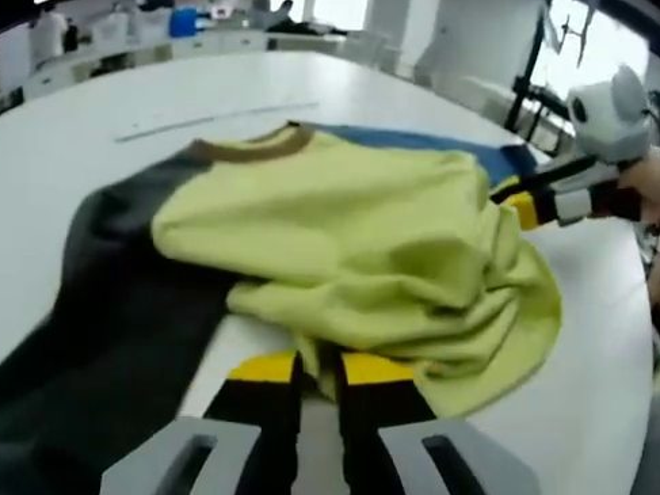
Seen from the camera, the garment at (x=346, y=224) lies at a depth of 15.1cm.
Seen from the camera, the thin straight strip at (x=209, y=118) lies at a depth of 31.1cm.
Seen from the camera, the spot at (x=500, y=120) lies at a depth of 159.0cm.
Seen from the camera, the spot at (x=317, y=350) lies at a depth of 11.7cm.
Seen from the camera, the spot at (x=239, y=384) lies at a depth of 8.6cm.
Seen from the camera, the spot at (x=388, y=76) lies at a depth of 73.3cm.
